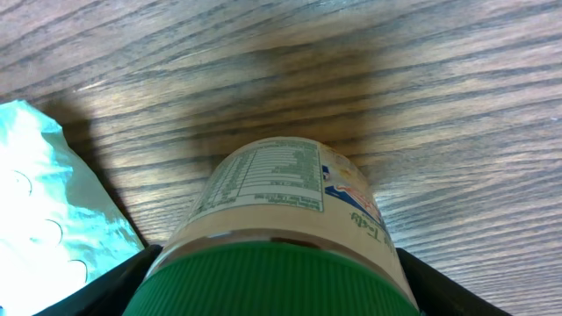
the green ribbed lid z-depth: 5.3 centimeters
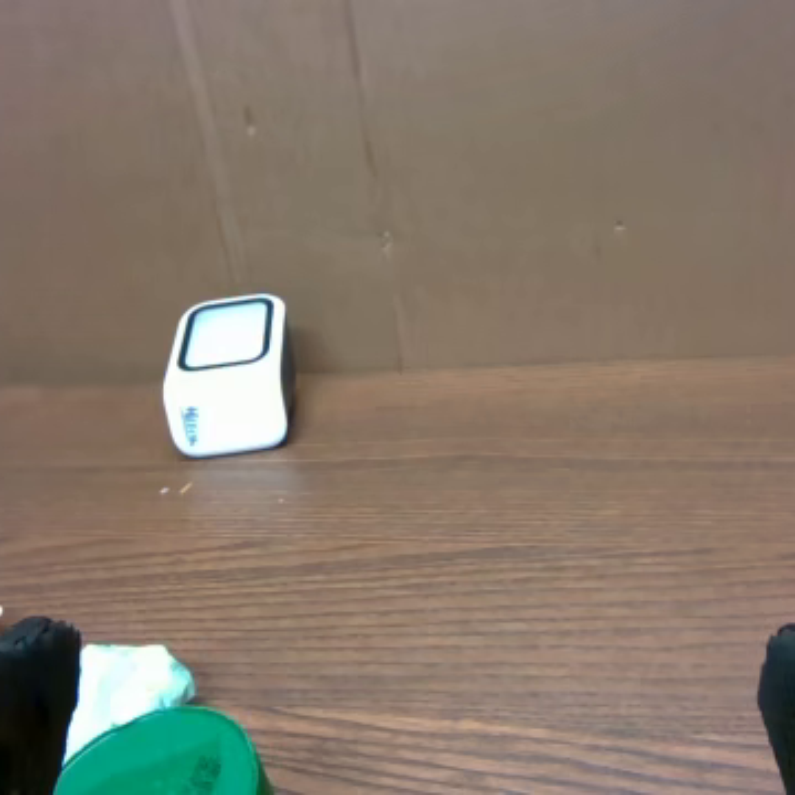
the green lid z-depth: 20.9 centimeters
